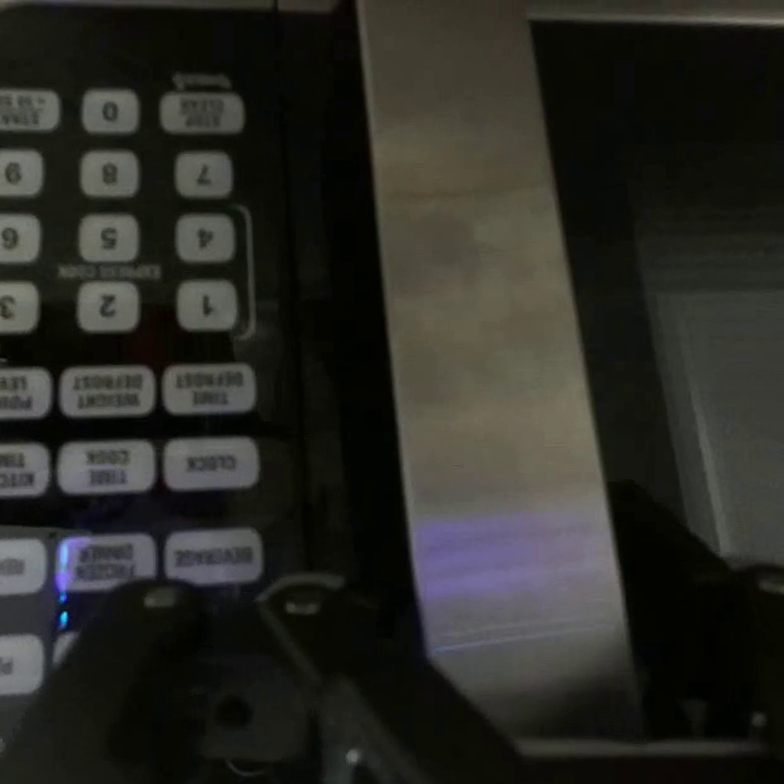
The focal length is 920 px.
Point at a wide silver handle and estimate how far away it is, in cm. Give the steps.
Location: (472, 250)
Edges: (393, 383), (583, 352)
Size in pixels = √((583 − 393)² + (383 − 352)²) = 193 px
Actual size ≈ 3.1 cm
Depth = focal length × actual size / size in pixels = 920 × 3.1 / 193 = 14.8 cm
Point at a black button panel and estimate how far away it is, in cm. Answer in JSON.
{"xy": [109, 340], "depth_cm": 17.5}
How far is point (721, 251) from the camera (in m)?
0.21
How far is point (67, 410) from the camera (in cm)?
16.9
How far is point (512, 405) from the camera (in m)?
0.14
